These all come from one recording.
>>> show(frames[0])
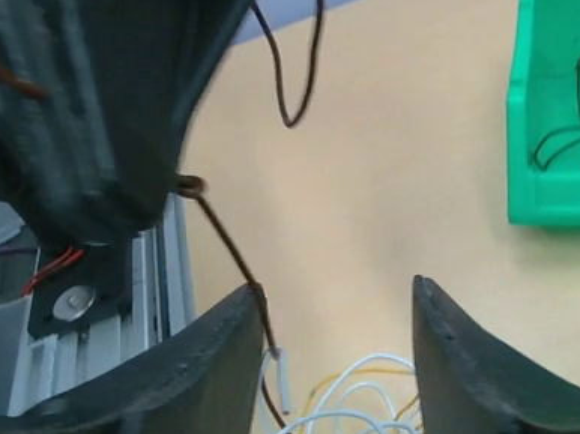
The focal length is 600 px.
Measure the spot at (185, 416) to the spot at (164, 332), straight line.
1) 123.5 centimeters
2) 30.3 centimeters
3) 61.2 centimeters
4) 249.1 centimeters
2)
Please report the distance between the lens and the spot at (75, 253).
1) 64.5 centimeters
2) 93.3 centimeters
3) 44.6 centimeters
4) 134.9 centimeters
3)
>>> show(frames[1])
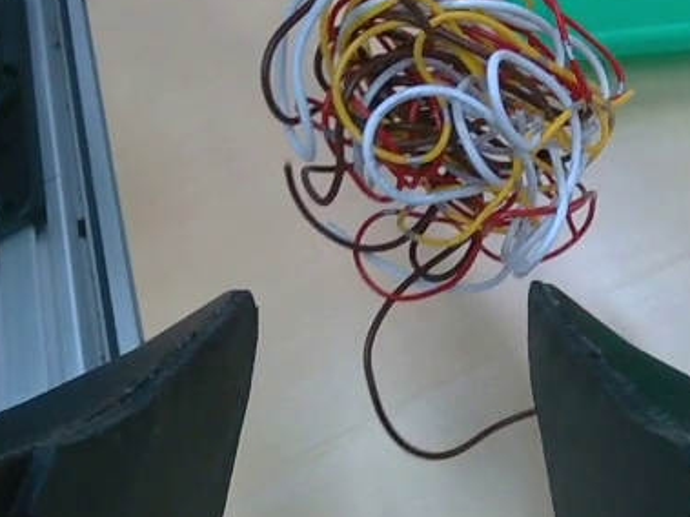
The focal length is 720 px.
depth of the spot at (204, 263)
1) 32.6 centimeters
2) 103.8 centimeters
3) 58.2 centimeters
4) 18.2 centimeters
1)
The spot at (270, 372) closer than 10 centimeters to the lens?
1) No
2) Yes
1)
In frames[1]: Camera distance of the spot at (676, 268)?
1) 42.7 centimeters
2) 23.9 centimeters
2)
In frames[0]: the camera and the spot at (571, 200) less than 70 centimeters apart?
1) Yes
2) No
1)
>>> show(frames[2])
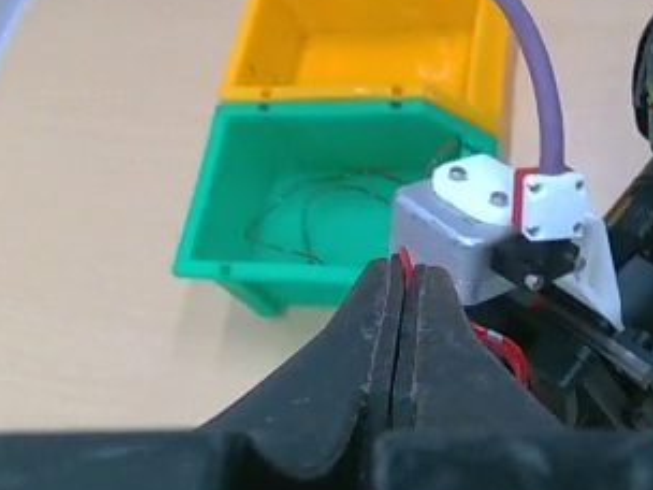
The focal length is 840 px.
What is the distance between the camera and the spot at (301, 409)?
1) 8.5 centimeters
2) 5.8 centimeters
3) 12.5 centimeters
1)
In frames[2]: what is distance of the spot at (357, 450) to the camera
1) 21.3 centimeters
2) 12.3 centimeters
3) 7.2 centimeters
3)
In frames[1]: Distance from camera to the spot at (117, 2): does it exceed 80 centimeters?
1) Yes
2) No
2)
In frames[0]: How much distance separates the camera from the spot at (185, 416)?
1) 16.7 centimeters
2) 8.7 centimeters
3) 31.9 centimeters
2)
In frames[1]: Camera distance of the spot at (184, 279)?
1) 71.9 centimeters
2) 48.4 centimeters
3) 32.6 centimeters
3)
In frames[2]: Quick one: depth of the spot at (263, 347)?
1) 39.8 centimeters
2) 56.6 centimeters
2)
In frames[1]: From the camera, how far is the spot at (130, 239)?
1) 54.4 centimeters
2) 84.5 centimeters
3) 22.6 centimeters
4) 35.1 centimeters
4)
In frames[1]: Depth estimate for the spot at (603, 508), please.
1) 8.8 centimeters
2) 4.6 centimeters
1)
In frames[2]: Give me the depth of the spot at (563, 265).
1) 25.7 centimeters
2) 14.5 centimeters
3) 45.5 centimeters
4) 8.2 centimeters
1)
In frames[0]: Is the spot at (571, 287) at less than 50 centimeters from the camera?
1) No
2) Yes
2)
